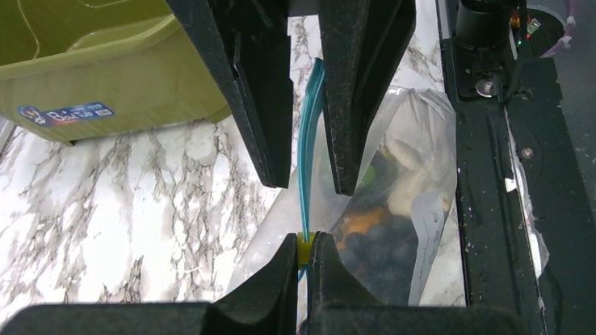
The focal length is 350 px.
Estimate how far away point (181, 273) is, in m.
0.41
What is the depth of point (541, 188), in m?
0.36
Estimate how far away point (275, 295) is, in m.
0.08
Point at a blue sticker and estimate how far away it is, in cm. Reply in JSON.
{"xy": [92, 110], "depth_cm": 44.8}
